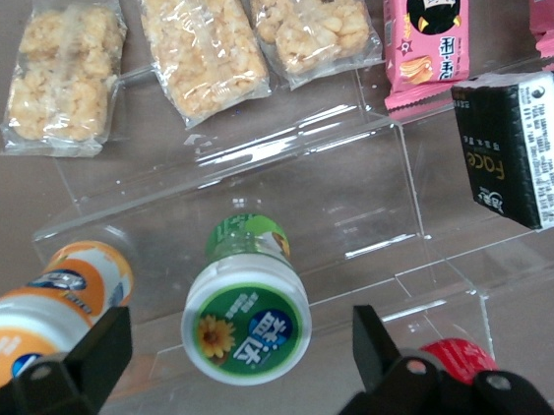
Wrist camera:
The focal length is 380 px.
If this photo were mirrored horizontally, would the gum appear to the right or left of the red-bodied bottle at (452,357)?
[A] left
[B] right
[B] right
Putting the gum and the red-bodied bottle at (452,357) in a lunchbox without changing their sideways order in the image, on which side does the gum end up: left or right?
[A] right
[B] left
[B] left
